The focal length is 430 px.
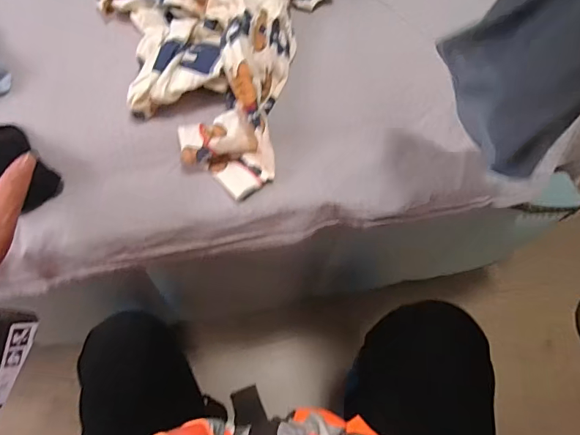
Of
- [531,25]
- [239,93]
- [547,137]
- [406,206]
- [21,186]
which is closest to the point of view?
[531,25]

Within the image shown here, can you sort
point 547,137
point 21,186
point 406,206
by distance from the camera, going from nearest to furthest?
point 21,186, point 547,137, point 406,206

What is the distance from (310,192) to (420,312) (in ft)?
0.828

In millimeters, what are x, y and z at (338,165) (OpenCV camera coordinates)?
(53, -59, 488)

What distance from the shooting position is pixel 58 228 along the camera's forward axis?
415 millimetres

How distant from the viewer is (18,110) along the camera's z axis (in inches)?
17.72

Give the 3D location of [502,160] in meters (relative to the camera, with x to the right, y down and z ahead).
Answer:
(0.184, -0.051, 0.395)

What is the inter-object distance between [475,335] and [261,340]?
45.1 cm

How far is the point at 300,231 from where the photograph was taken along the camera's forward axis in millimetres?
476

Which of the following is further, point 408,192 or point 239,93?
point 408,192

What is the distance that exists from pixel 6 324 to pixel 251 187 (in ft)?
0.804

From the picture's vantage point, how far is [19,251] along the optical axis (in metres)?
0.406

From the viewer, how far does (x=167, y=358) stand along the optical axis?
20.93 inches

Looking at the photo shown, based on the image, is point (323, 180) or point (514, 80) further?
point (323, 180)

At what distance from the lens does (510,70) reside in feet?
1.042

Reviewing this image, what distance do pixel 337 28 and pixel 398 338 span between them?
0.419m

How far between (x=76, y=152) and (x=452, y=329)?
0.500 meters

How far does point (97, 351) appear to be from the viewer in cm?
48.6

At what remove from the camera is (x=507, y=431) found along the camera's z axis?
101.0 centimetres

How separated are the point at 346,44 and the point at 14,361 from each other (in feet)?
1.622

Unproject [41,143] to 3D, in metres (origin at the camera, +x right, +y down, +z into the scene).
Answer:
(-0.273, -0.081, 0.439)

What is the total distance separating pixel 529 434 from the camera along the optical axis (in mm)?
977
